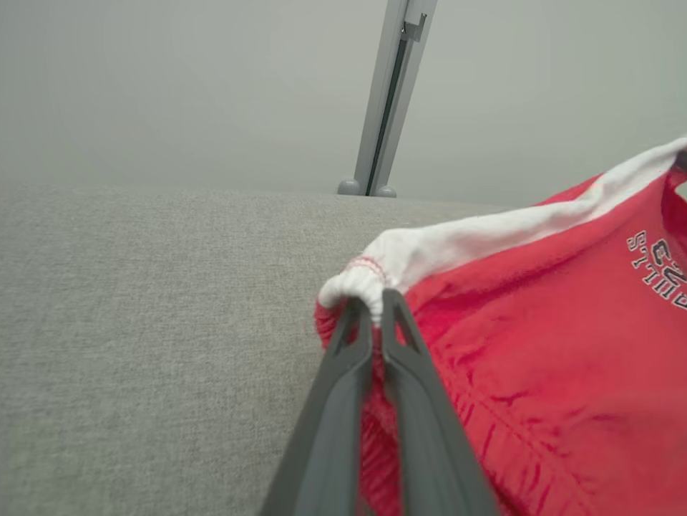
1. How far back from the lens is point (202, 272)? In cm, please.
20.2
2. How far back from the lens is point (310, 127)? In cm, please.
57.9
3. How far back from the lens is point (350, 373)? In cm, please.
7.4
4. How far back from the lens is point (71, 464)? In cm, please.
11.7
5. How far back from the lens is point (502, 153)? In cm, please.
63.9
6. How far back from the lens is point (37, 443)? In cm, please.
12.1
